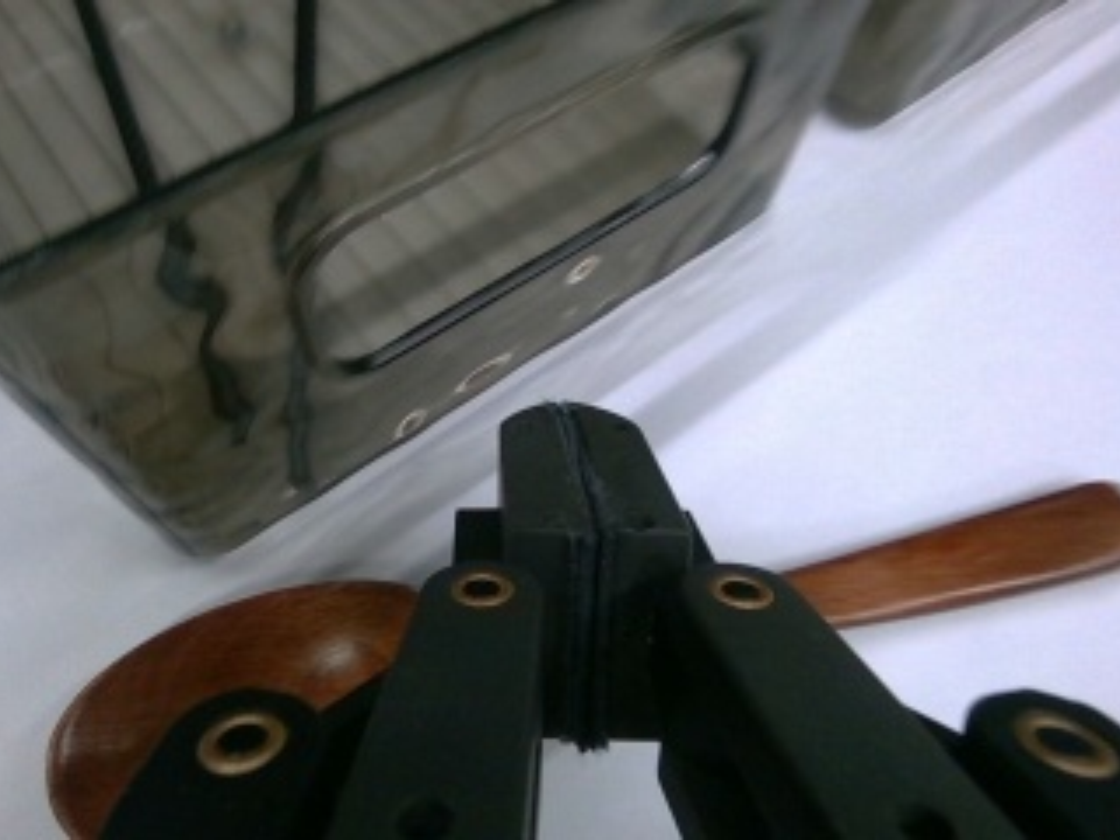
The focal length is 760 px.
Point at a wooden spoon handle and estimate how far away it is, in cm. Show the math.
Position in the image: (1076, 533)
Edge pixels: (961, 524), (983, 601)
Apparent size = √((983 − 961)² + (601 − 524)²) = 80 px
True size ≈ 1.4 cm
Depth = focal length × true size ÷ apparent size = 760 × 1.4 ÷ 80 = 13.3 cm
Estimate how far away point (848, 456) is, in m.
0.147
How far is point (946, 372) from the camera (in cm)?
15.6
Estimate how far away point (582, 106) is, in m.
0.103
